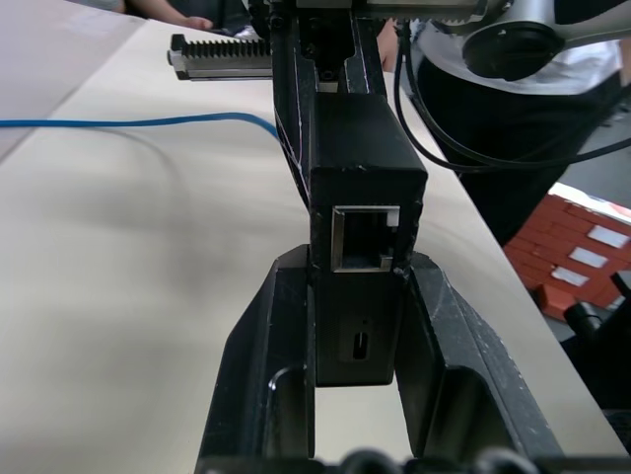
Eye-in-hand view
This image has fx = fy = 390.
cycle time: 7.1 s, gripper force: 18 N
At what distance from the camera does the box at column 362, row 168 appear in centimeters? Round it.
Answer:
7
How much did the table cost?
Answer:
Can't tell from the photo
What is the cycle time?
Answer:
7.1 s
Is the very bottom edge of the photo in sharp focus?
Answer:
No, the dark shapes along the bottom edge look blurry.
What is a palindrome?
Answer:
A palindrome is a word or phrase that reads the same forwards and backwards, such as "level".
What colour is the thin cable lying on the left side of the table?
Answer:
Blue
